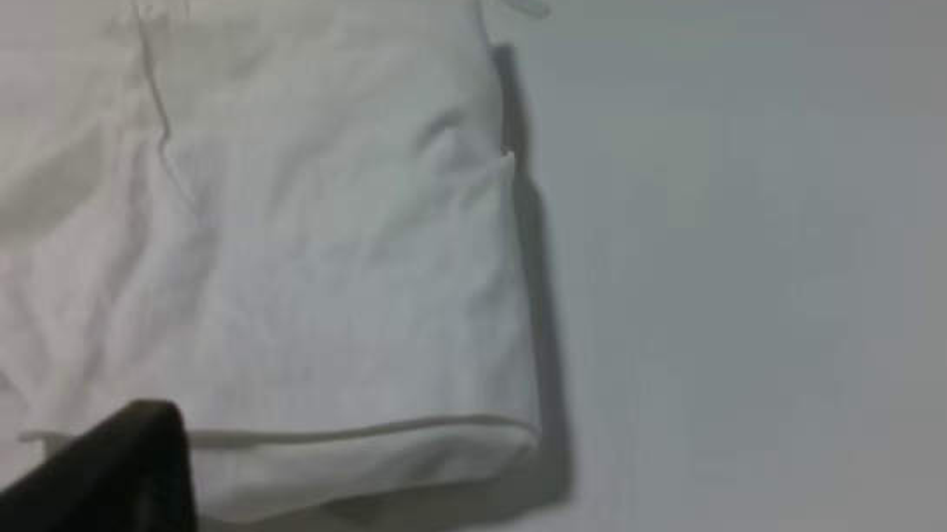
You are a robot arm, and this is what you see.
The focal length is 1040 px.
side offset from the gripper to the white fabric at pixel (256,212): Left 12.2 cm
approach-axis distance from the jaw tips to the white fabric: 28.9 cm
